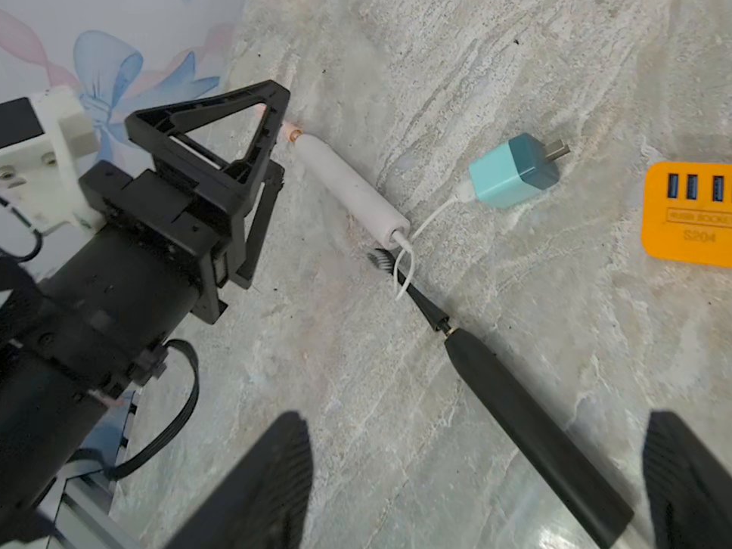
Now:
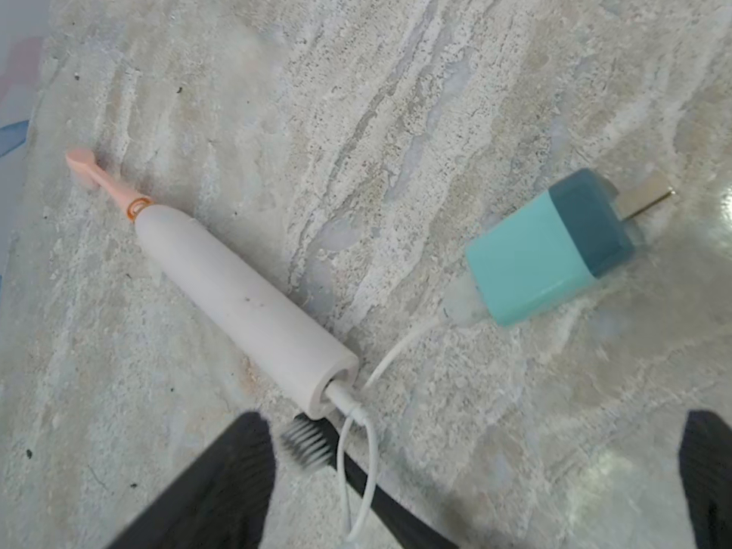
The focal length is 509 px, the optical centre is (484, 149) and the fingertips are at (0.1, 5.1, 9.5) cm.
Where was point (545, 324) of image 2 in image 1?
[507, 214]
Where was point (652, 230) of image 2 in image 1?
[564, 172]
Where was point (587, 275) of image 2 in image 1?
[518, 179]
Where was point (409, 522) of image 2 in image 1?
[425, 300]
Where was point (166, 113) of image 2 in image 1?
[314, 83]
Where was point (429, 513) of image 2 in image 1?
[436, 302]
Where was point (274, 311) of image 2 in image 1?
[368, 193]
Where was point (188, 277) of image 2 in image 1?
[324, 173]
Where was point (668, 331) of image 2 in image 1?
[563, 222]
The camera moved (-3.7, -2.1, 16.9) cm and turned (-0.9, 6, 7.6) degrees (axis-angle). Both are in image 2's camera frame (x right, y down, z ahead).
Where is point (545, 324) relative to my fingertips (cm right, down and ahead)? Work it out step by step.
Match in image 1: (507, 214)
Lens distortion: small
Without the rotation = (507, 214) rotated by (0.9, -6, -7.6) degrees = (462, 206)
Disparity in y = 206 − 324 = -118 px
Pixels from centre = 206 − 149 = 57 px
Depth = (focal length × move down − pixels from centre × move ahead) / disparity = (509 × (-2.1) − 57 × 16.9) / (-118) = (-1068.9 − 963.3) / (-118) = -2032.2 / (-118) = 17.2 cm
Right of the camera ≈ 2.1 cm
Down from the camera ≈ 5.5 cm
From the fingertips = (right, down, depth) − fingertips = (2.1, 5.5, 17.2) − (0.1, 5.1, 9.5) = (2.0, 0.4, 7.7) cm
If I closed now, would that point be between the fingertips? no
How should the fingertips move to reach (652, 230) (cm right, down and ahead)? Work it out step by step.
Match in image 1: (564, 172)
Lens distortion: small
Without the rotation = (564, 172) rotated by (0.9, -6, -7.6) degrees = (512, 157)
Disparity in x = 512 − 652 = -140 px
Pixels from centre = 512 − 484 = 28 px
Depth = (focal length × move right − pixels from centre × move ahead) / disparity = (509 × (-3.7) − 28 × 16.9) / (-140) = (-1883.3 − 473.2) / (-140) = -2356.5 / (-140) = 16.8 cm
Right of the camera ≈ 5.6 cm
Down from the camera ≈ 2.5 cm
From the fingertips = (right, down, depth) − fingertips = (5.6, 2.5, 16.8) − (0.1, 5.1, 9.5) = (5.5, -2.6, 7.3) cm
If I closed now, would that point be between the fingertips? no
